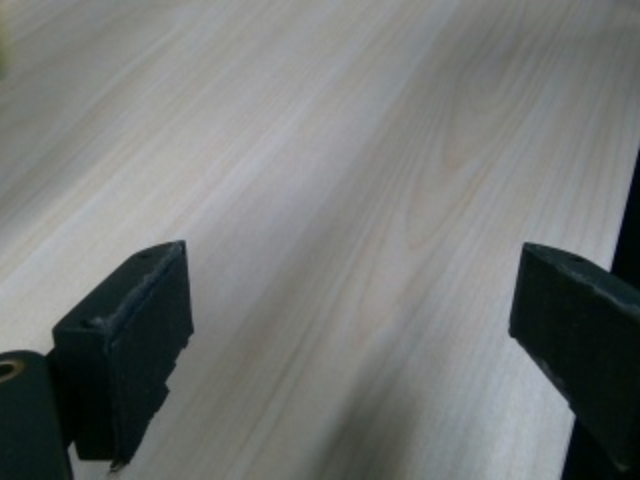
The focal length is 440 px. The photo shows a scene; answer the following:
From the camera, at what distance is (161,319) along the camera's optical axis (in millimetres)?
79

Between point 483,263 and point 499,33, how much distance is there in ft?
0.46

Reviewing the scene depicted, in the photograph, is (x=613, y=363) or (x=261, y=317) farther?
(x=261, y=317)

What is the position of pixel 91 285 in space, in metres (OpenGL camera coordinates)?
(-0.081, -0.016, -0.151)

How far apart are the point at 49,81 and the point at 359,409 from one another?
0.660ft

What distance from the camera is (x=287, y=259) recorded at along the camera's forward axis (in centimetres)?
15.9

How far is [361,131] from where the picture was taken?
0.19 metres

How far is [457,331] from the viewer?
0.15 m

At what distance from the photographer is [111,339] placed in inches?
2.50

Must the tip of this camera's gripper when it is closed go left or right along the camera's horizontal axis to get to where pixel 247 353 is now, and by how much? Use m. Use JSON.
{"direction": "left", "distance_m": 0.032}

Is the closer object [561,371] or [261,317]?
[561,371]

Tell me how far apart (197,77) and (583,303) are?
0.619ft

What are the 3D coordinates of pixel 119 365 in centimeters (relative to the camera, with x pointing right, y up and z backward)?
(-3.0, -1.9, -6.5)

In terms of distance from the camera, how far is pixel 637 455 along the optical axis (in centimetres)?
6.6

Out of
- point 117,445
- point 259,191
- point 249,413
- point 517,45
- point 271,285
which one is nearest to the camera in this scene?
point 117,445

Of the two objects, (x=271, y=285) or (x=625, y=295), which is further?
(x=271, y=285)

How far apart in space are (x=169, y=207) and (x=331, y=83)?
9.6cm

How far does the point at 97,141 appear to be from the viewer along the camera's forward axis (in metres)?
0.18

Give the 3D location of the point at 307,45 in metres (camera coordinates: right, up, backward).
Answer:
(-0.007, 0.099, -0.219)

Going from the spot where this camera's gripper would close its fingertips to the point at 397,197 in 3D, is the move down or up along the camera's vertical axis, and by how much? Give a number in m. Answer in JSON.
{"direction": "up", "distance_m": 0.025}

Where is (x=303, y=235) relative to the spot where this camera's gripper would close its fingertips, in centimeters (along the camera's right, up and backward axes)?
(-1.4, 0.9, -5.0)

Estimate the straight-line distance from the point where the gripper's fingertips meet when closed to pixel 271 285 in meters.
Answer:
0.05

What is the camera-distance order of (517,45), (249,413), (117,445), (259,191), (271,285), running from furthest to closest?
(517,45), (259,191), (271,285), (249,413), (117,445)

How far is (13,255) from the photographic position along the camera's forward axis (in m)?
0.16

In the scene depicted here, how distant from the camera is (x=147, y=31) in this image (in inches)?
8.76

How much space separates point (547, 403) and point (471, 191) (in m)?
0.08

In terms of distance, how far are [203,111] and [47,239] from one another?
8.4 centimetres
